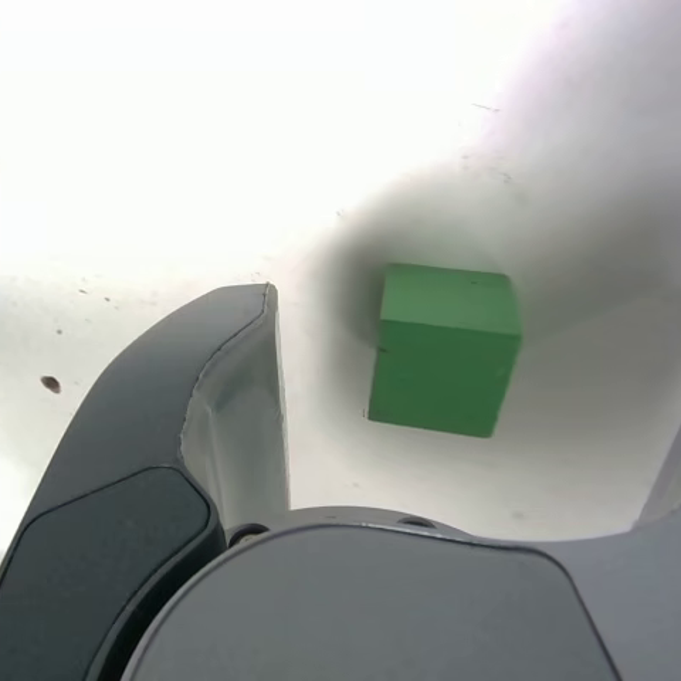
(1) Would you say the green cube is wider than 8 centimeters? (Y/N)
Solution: N
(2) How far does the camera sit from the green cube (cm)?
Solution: 16.1
